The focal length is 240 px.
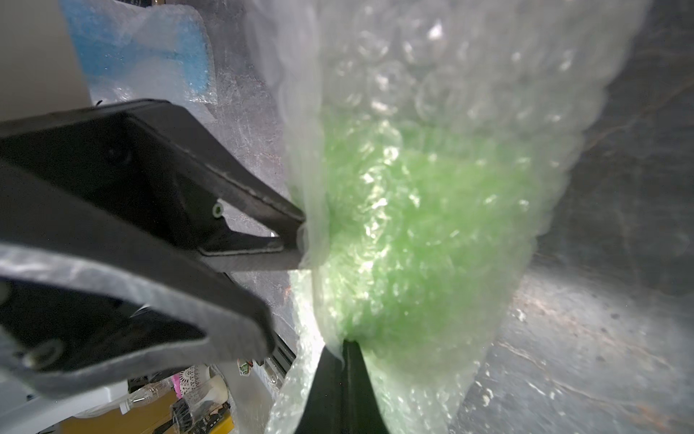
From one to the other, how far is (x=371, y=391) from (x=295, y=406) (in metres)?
0.118

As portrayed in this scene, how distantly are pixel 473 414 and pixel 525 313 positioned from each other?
74mm

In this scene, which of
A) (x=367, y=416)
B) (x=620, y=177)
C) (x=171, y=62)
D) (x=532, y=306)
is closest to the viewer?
(x=367, y=416)

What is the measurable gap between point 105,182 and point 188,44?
259mm

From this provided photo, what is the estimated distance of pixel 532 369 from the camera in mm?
116

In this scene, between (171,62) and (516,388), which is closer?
(516,388)

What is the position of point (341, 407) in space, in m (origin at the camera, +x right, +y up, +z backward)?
(0.000, -0.048, -0.066)

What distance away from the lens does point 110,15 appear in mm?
219

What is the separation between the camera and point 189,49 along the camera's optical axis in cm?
26.9

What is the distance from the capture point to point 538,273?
0.106 metres

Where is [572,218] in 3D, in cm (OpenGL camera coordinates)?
(9.0, -0.1, -9.4)

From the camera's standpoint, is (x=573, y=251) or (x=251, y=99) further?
(x=251, y=99)

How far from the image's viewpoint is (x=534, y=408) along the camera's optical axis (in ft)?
0.392

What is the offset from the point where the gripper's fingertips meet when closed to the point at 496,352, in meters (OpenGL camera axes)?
(0.081, -0.015, -0.031)

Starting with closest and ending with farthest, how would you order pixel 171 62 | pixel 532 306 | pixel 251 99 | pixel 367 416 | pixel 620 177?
1. pixel 367 416
2. pixel 620 177
3. pixel 532 306
4. pixel 251 99
5. pixel 171 62

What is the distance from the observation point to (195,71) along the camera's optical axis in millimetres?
281

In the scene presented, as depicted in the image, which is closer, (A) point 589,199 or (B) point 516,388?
(A) point 589,199

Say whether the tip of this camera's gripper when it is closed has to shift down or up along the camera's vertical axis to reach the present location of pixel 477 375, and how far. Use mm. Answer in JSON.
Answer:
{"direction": "down", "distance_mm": 33}

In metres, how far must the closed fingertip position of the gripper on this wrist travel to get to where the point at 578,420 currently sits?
0.112

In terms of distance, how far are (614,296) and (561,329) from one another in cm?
2.3

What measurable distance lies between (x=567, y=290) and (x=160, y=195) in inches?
6.85

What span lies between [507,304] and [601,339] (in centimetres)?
3.2

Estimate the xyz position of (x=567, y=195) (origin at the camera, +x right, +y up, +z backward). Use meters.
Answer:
(0.088, 0.007, -0.093)

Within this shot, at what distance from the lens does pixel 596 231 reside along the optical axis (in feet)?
0.296

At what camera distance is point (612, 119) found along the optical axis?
8.1 centimetres

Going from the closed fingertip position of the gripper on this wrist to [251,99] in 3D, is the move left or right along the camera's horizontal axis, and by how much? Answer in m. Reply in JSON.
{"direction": "left", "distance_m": 0.087}

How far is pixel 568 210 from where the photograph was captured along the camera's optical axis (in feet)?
0.310
